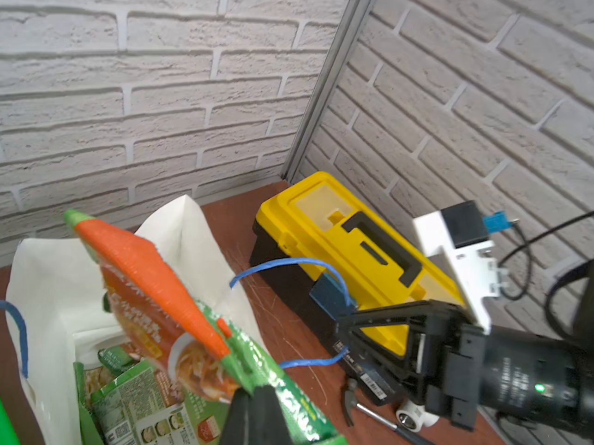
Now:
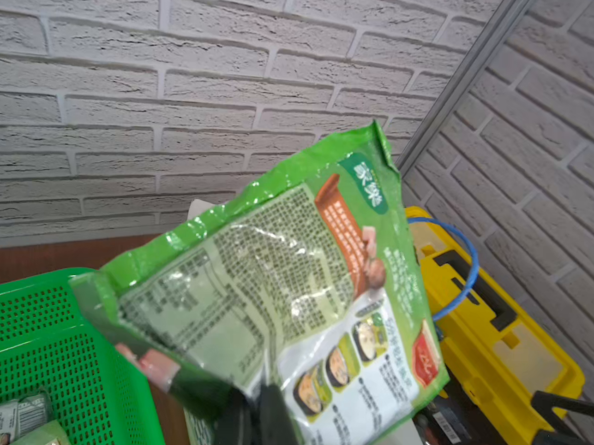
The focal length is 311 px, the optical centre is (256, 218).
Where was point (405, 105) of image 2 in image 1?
[296, 62]
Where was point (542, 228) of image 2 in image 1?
[436, 173]
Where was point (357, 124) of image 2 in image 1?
[250, 90]
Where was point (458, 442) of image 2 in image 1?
[384, 397]
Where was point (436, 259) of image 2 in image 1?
[344, 225]
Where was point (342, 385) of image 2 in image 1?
moved
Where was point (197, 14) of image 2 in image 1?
out of view
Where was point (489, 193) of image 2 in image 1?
[388, 145]
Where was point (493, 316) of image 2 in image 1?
[401, 272]
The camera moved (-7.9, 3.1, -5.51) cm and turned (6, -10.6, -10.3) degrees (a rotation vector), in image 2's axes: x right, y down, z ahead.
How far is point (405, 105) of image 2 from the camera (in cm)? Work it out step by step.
Match in image 1: (296, 62)
Lens distortion: small, but non-square pixels can throw off triangulation
Depth by eye ≈ 67.2 cm
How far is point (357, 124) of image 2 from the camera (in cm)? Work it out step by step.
Match in image 1: (250, 90)
Lens distortion: small, but non-square pixels can throw off triangulation
Depth by eye ≈ 66.6 cm
